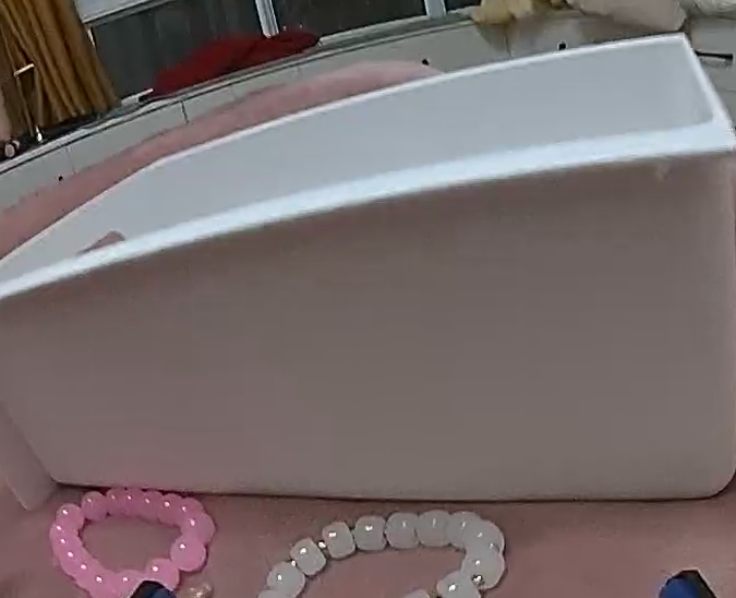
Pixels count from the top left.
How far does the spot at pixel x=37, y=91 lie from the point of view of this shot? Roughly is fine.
76 inches

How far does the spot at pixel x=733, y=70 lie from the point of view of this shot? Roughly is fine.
48 inches

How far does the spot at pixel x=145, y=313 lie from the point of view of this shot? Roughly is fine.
7 inches

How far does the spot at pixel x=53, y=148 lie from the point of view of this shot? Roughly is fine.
67 inches

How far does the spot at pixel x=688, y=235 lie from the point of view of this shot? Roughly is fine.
5 inches

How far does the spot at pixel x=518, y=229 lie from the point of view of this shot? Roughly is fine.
5 inches

